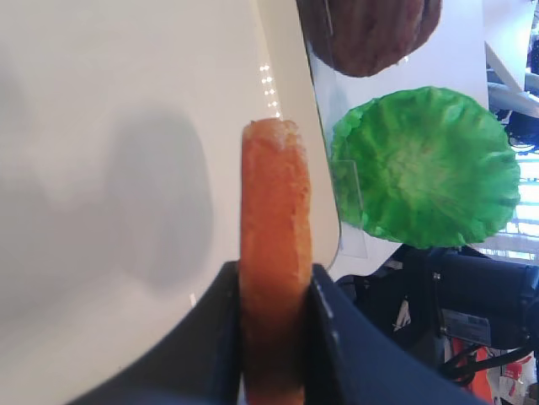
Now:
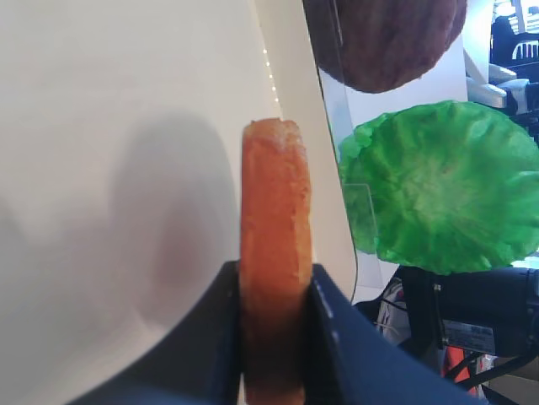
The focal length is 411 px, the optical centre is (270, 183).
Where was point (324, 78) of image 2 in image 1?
[321, 65]
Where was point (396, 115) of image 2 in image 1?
[381, 99]
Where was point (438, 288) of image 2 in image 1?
[437, 276]
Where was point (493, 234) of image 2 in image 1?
[466, 211]
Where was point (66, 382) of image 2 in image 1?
[78, 278]
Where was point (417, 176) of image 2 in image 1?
[400, 156]
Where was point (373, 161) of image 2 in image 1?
[362, 141]
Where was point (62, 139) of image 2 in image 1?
[86, 91]
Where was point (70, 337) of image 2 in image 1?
[83, 244]
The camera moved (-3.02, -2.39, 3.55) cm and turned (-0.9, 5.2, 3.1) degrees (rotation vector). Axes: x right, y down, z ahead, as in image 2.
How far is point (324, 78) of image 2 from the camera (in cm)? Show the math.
Same point in image 1: (321, 65)
Lens distortion: small
Corrected for the turn = (321, 65) rotated by (0.9, -5.2, -3.1) degrees = (277, 57)
Parallax in x = 277 - 324 = -47 px
Pixels from centre = 277 - 270 = 7 px
Depth = (focal length * move right - pixels from centre * move ahead) / parallax = (411 * (-3.02) - 7 * 3.55) / (-47) = (-1241.22 - 24.85) / (-47) = -1266.07 / (-47) = 26.9 cm
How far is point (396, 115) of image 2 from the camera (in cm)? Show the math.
Same point in image 1: (381, 99)
Lens distortion: small
Corrected for the turn = (381, 99) rotated by (0.9, -5.2, -3.1) degrees = (337, 89)
Parallax in x = 337 - 396 = -59 px
Pixels from centre = 337 - 270 = 67 px
Depth = (focal length * move right - pixels from centre * move ahead) / parallax = (411 * (-3.02) - 67 * 3.55) / (-59) = (-1241.22 - 237.85) / (-59) = -1479.07 / (-59) = 25.1 cm
